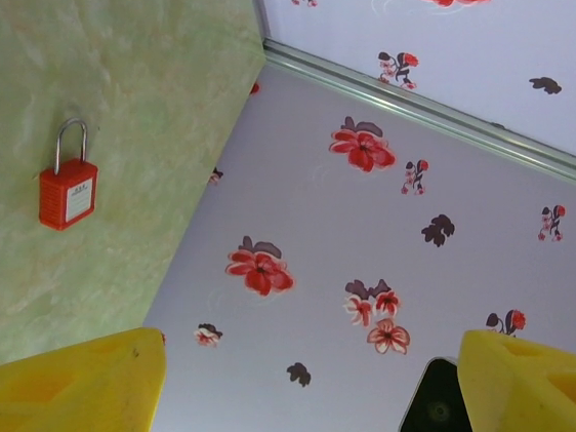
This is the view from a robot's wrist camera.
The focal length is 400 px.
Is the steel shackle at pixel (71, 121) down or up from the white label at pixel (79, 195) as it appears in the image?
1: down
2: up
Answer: 2
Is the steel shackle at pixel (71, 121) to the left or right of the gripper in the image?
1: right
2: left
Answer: 2
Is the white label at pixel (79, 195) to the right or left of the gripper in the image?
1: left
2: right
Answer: 1
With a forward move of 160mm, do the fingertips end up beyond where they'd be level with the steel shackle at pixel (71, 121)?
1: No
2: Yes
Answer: 1
